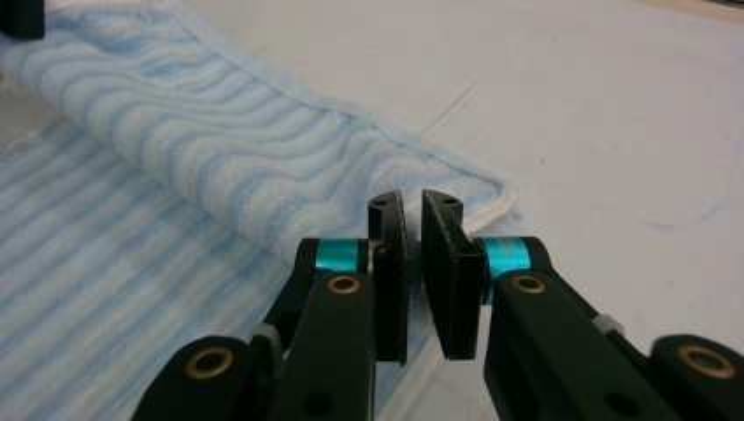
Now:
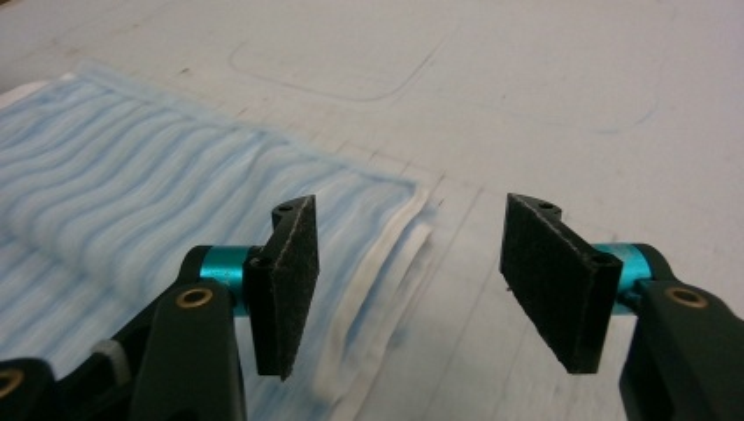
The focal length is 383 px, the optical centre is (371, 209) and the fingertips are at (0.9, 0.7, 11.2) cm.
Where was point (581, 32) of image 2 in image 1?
[644, 88]
